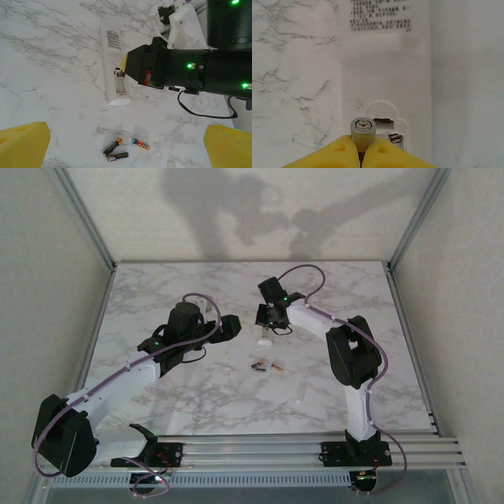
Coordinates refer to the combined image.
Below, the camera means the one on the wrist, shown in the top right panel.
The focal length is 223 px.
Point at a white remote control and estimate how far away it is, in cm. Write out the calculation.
Position in the image: (385, 34)
Edges: (340, 45), (429, 44)
Apparent size = √((429 - 340)² + (45 - 44)²) = 89 px
True size ≈ 4.6 cm
Depth = focal length · true size / apparent size = 223 · 4.6 / 89 = 11.5 cm
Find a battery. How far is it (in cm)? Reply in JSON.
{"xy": [363, 129], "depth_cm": 8.6}
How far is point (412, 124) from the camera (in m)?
0.11
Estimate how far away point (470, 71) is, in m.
0.12
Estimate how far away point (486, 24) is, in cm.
11.6
